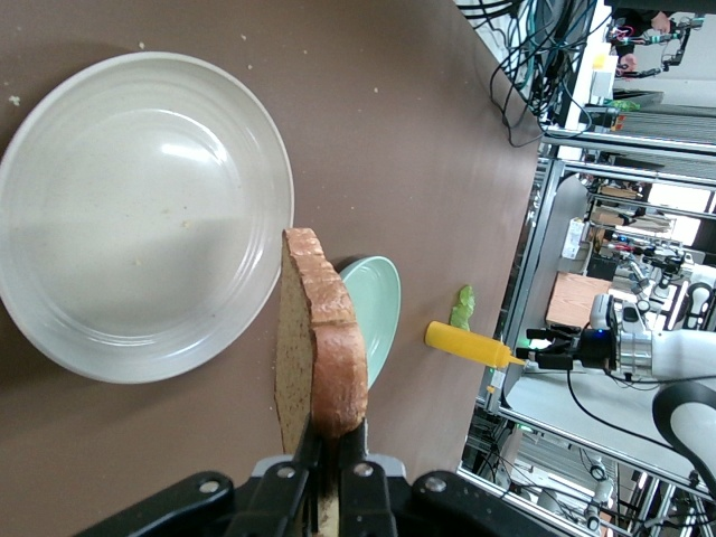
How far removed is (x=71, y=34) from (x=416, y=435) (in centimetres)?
93.7

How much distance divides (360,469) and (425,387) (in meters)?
0.849

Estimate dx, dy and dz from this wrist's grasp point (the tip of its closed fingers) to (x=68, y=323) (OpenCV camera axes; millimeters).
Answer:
(-152, -34, 74)

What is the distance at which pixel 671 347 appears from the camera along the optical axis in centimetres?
72.3

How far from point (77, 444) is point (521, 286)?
2.052 meters

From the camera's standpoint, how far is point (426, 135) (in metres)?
0.605

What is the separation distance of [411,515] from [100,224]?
0.749 feet

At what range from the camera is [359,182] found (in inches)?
19.03

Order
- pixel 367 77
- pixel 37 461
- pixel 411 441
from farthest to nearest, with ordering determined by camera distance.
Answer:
pixel 411 441
pixel 367 77
pixel 37 461

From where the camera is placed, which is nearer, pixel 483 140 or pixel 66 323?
pixel 66 323

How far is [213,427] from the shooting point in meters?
0.377

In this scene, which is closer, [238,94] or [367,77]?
[238,94]

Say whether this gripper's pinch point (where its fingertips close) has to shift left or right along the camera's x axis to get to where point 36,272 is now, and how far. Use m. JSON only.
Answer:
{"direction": "left", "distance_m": 0.155}

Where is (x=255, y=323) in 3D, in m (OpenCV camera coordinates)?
(-0.095, 0.045, 0.389)

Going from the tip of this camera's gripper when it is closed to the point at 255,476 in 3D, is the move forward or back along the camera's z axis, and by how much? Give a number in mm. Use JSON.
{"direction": "back", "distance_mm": 43}

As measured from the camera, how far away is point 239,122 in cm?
30.4

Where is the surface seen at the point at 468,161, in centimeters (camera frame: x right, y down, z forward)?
(19.2, -20.1, 78.1)

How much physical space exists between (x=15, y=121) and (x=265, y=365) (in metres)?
0.277

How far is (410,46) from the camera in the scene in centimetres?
50.0

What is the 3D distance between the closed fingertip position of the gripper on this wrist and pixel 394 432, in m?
0.709

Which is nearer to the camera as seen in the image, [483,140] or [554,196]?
[483,140]

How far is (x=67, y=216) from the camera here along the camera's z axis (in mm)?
226

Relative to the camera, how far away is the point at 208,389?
0.360 metres

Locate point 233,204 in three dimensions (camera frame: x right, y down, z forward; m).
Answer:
(-0.096, -0.052, 0.324)

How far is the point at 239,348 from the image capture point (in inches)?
14.94

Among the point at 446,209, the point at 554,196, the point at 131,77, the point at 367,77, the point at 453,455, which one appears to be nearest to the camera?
the point at 131,77

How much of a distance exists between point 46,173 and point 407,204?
0.455 m
